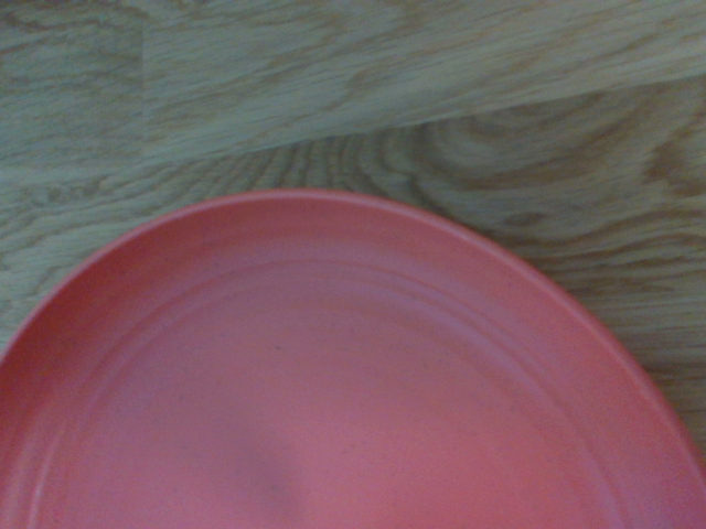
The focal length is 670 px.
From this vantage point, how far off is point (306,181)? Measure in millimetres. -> Looks like 190 mm.
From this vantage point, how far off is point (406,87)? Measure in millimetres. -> Looks like 185 mm.
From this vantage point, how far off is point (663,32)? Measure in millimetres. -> Looks like 166 mm.
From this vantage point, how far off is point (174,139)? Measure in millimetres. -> Looks like 207 mm.
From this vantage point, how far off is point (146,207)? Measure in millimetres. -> Looks like 207 mm.
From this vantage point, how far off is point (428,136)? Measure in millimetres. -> Looks like 182 mm.
